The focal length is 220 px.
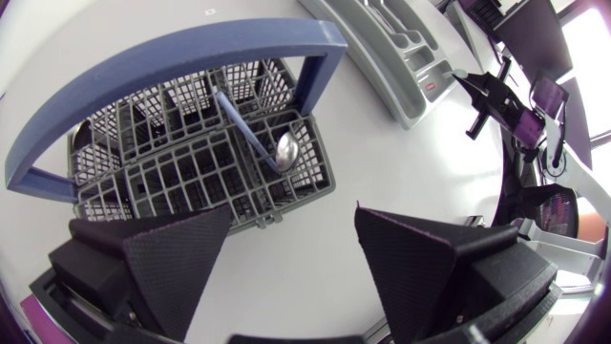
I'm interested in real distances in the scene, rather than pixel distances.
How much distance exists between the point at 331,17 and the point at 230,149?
29.6 cm

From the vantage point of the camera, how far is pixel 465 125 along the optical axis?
418 mm

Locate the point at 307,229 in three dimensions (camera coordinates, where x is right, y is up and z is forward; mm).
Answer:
(15, -97, 272)

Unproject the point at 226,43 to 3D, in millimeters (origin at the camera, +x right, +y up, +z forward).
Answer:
(-24, 38, 64)

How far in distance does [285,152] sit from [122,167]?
0.13m

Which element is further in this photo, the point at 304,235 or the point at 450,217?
the point at 450,217

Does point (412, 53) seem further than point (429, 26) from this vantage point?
No

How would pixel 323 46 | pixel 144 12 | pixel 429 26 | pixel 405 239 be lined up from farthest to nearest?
1. pixel 429 26
2. pixel 144 12
3. pixel 323 46
4. pixel 405 239

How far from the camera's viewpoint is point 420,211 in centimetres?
32.5

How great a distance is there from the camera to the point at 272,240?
0.26 metres

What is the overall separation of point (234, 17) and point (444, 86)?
1.530ft

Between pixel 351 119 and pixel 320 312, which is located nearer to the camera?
pixel 320 312

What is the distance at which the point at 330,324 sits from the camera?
0.25 metres

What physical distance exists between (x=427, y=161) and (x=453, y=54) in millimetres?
436

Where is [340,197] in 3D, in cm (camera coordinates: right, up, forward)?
(6.1, -5.8, 29.3)

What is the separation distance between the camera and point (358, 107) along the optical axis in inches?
13.11

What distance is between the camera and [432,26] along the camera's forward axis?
49.8cm

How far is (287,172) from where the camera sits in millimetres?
156

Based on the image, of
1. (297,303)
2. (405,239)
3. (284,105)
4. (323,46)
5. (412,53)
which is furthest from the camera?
(412,53)

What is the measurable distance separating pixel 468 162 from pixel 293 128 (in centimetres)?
46.5

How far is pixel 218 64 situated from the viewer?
0.217ft

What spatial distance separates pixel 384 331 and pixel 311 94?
1.180 feet

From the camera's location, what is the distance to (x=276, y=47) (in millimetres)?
72
